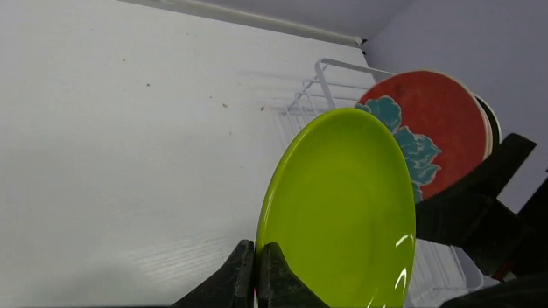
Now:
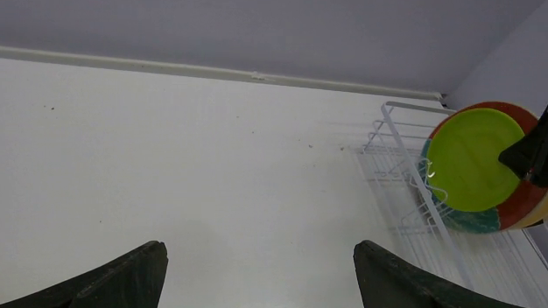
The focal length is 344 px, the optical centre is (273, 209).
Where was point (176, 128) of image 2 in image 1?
[23, 75]
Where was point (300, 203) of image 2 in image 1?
[216, 186]
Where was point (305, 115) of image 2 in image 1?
[218, 60]
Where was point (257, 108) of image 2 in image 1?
[153, 48]
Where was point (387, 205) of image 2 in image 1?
hidden
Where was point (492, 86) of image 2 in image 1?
[413, 38]
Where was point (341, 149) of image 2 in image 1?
[262, 109]
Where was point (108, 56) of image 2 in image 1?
out of view
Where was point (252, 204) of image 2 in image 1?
[153, 194]
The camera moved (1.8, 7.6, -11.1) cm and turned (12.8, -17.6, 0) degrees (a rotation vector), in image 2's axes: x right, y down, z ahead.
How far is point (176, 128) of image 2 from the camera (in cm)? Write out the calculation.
In image 1: (23, 75)
Lens distortion: small
Corrected for the turn = (23, 75) rotated by (-12.8, 17.6, 0) degrees = (167, 171)
Disparity in y = 171 − 128 = 43 px
Pixels from centre = 171 − 209 = -38 px
Depth = (focal length × move down − pixels from centre × move ahead) / disparity = (344 × 7.6 − (-38) × (-11.1)) / 43 = (2614.4 − 421.8) / 43 = 2192.6 / 43 = 51.0 cm
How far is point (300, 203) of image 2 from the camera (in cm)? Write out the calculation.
In image 1: (216, 186)
Lens distortion: small
Corrected for the turn = (216, 186) rotated by (-12.8, 17.6, 0) degrees = (323, 264)
Disparity in y = 264 − 203 = 61 px
Pixels from centre = 264 − 209 = 55 px
Depth = (focal length × move down − pixels from centre × move ahead) / disparity = (344 × 7.6 − 55 × (-11.1)) / 61 = (2614.4 − (-610.5)) / 61 = 3224.9 / 61 = 52.9 cm
